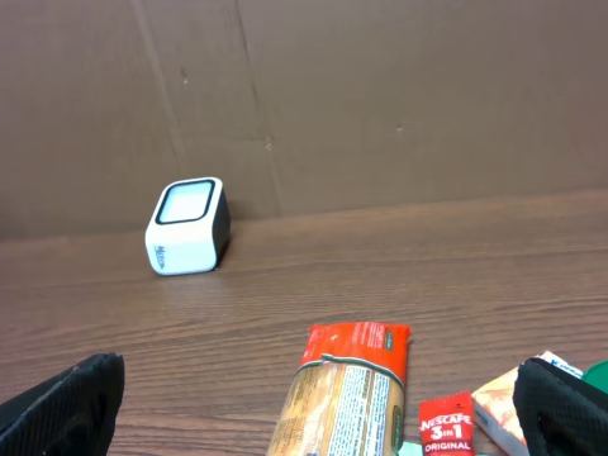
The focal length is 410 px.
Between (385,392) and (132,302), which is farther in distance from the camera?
(132,302)

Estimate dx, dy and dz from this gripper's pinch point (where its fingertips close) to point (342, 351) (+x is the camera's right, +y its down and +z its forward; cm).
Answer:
(2.5, 5.7, 20.8)

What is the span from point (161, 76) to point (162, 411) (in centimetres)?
45.6

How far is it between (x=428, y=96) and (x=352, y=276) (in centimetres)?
26.8

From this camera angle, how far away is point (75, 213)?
0.732 m

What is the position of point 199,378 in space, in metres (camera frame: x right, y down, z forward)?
(-0.091, 0.131, 0.362)

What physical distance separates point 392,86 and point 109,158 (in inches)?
17.91

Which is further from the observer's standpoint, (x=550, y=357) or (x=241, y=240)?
(x=241, y=240)

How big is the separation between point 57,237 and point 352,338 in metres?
0.644

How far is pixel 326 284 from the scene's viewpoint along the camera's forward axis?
0.459 m

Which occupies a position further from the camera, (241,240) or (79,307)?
(241,240)

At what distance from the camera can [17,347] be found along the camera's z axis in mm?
452

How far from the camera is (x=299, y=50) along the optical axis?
1.787 feet

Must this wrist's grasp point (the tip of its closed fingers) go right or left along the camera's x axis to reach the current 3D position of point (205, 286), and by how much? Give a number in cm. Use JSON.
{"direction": "left", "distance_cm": 12.1}

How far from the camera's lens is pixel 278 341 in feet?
1.267

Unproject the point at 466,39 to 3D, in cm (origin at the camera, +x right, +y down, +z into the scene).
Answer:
(20.4, -23.5, 50.2)

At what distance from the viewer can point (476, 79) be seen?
1.709 ft

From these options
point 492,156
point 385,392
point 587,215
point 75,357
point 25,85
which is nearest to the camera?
point 385,392

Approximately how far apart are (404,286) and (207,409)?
0.733ft

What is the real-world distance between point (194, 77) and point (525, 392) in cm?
59.3

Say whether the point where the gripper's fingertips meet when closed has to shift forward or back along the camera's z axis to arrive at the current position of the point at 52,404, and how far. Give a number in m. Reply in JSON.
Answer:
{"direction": "back", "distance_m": 0.021}

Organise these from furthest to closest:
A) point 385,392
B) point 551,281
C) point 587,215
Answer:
point 587,215, point 551,281, point 385,392

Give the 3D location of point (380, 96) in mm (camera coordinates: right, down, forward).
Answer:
(105, -178, 553)

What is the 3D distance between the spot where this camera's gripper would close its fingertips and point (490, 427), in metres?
0.220

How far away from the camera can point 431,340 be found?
352mm

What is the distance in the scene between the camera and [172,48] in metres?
0.574

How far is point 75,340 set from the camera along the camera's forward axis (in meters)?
0.445
